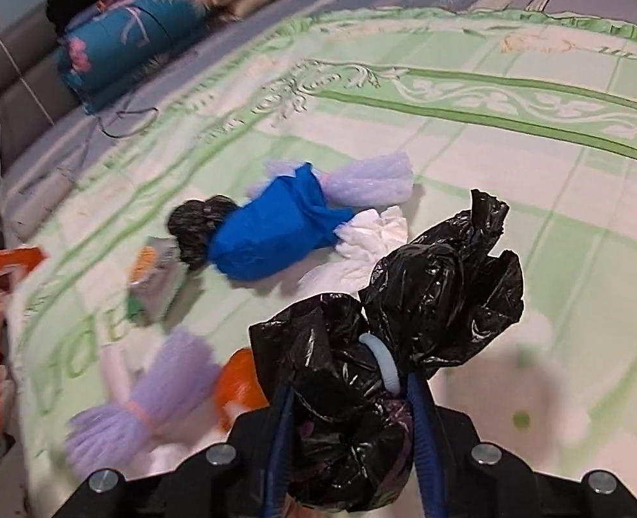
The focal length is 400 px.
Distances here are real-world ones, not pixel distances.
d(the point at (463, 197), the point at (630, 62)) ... 0.33 m
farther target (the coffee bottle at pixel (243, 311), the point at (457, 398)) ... not found
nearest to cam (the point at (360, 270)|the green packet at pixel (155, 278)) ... the point at (360, 270)
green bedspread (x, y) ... (579, 219)
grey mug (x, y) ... grey mug not visible
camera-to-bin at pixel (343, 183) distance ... not visible
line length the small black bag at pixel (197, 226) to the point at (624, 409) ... 0.35 m
